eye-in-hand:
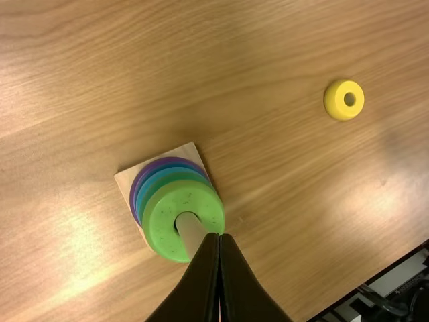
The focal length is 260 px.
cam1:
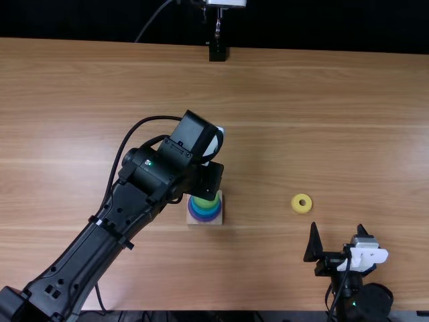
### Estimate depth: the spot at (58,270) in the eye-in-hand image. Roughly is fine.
The spot at (58,270) in the eye-in-hand image sits about 254 millimetres away.

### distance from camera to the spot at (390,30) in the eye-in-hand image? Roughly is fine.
The depth is 351 millimetres.

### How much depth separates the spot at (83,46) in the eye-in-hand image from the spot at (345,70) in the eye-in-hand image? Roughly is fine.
Depth difference is 84 millimetres.

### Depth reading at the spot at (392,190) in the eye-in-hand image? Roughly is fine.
Approximately 365 millimetres.

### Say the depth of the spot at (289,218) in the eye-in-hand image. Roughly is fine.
Somewhere near 322 millimetres.

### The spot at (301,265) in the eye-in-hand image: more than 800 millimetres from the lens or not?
No.

